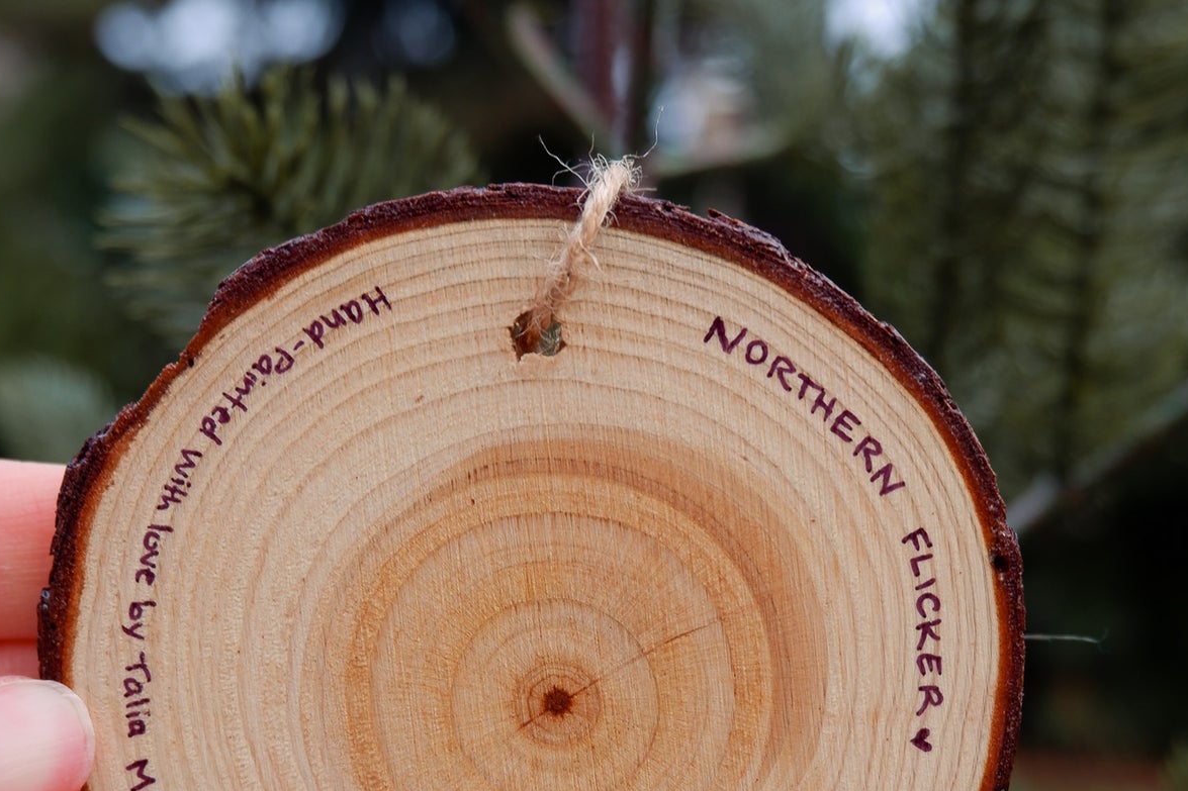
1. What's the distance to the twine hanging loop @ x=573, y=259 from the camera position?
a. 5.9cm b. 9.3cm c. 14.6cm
c.
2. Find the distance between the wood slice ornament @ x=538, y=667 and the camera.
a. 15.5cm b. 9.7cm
a.
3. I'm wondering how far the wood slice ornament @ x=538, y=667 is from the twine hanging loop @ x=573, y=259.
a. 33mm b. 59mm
a.
